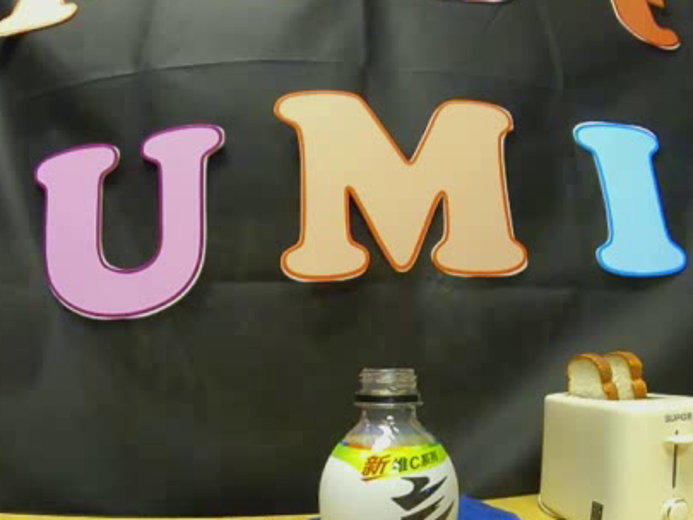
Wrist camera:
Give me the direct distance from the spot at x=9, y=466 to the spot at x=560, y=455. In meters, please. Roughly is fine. 0.71m.
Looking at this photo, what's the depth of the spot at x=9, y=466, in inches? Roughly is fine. 23in.
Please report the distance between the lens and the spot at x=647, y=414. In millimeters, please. 445mm.
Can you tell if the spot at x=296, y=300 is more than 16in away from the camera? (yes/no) Yes.
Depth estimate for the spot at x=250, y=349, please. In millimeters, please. 693mm.
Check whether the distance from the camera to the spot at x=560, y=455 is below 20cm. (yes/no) No.
